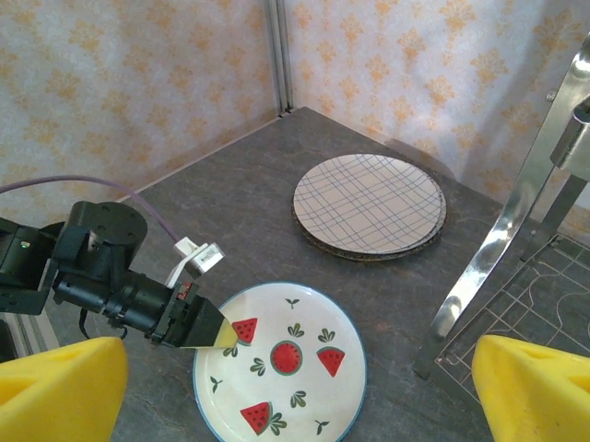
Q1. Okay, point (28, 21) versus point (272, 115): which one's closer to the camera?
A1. Point (28, 21).

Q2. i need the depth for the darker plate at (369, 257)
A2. 55.9 cm.

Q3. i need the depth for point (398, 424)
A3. 41.6 cm.

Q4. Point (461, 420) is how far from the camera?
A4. 41.3 cm.

